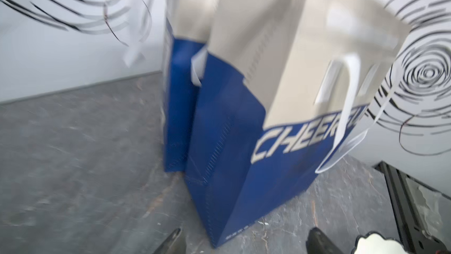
Q: Is 5.4 cm more than the distance from the fingertips to the bag @ 306,41?
A: No.
Q: Is the gripper currently to the right of the white handle @ 198,59, so that it must move left?
A: Yes.
Q: Along the approach direction, how far is the white handle @ 198,59 past the fingertips in cm?
A: 13.5 cm.
